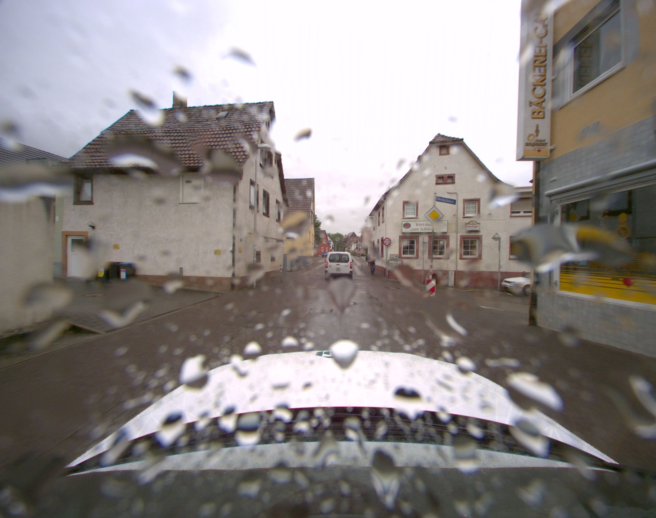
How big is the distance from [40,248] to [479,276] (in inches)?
760

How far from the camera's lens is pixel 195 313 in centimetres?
637

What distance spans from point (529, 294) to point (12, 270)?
34.2 ft

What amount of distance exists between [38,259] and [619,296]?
1026 centimetres

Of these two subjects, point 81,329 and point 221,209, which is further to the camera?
point 221,209

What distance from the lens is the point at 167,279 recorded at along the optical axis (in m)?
10.7

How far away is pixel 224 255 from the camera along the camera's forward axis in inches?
406

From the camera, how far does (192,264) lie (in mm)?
10464

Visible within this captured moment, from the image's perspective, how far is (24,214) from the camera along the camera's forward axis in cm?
411

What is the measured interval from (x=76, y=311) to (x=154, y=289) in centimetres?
451

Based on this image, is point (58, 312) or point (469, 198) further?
point (469, 198)

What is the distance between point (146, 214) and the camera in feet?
35.1

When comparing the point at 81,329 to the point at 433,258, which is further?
the point at 433,258

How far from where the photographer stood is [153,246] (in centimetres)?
1065

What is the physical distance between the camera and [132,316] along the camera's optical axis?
578cm

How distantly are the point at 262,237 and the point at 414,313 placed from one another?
8.80m

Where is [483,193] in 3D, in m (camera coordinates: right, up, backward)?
(10.07, 4.18, -16.34)

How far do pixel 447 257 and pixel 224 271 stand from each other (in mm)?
14086

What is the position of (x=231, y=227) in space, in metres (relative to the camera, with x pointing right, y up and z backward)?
(-4.24, 1.24, -10.29)

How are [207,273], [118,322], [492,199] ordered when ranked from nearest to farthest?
[118,322] < [207,273] < [492,199]

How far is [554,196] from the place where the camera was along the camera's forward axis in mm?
5437

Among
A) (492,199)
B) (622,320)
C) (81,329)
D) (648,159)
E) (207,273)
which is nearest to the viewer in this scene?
(648,159)

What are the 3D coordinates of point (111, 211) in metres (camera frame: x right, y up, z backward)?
(-9.80, 2.00, -10.88)
